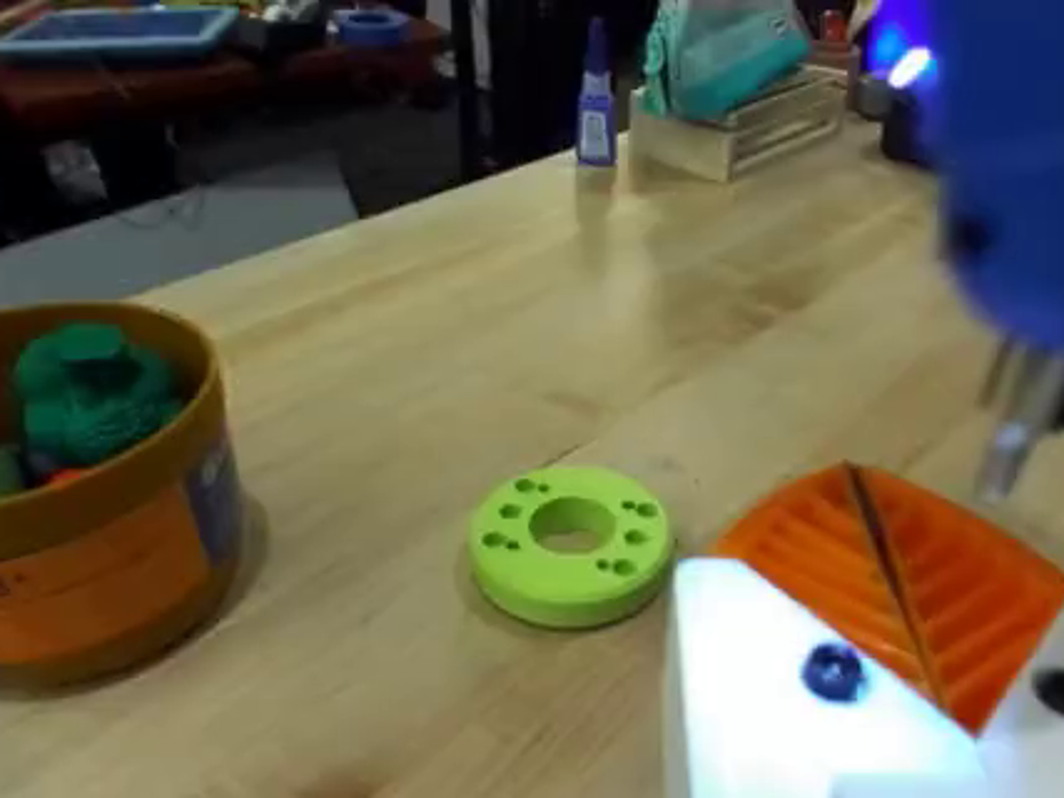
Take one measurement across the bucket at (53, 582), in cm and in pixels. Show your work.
Real size: about 15.5 cm
Edge pixels: (41, 307), (41, 687)
Size in the image = 687 - 307 = 380 px
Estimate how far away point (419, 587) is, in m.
0.39
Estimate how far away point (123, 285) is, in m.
1.32
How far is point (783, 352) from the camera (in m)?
0.56
